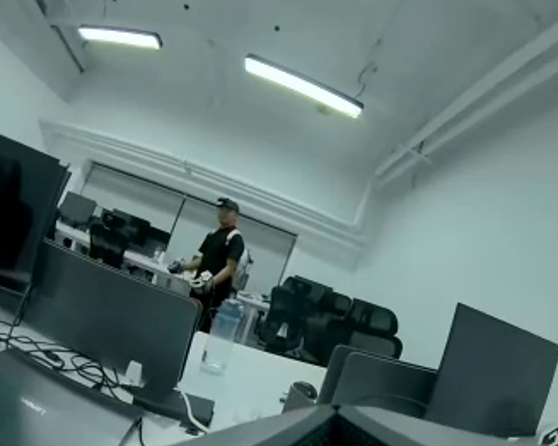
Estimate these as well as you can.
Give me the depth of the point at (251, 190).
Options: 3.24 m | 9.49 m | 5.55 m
3.24 m

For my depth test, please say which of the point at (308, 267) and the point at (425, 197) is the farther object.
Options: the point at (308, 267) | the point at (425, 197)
the point at (308, 267)

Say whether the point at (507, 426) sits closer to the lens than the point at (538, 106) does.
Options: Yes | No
Yes

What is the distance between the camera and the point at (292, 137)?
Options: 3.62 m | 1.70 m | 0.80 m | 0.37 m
3.62 m

